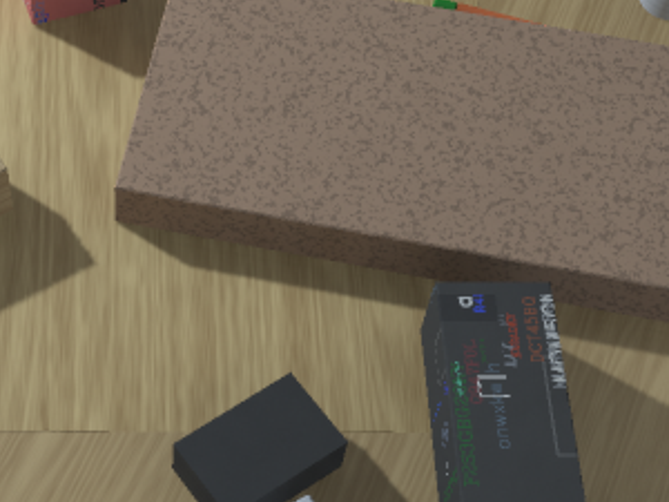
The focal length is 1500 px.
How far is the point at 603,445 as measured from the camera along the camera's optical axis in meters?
0.59

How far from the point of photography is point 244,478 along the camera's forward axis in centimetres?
53.9

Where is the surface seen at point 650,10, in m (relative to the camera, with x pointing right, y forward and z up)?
(0.144, 0.713, 0.110)

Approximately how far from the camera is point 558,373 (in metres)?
0.56

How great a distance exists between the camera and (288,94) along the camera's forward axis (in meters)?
0.64

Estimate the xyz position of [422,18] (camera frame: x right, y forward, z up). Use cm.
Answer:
(3.8, 66.5, 10.1)

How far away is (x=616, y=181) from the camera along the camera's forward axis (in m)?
0.63

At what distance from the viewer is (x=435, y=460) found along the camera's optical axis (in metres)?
0.57

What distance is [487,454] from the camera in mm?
537

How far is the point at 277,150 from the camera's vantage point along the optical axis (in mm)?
618

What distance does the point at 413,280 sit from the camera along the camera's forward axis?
0.62 meters
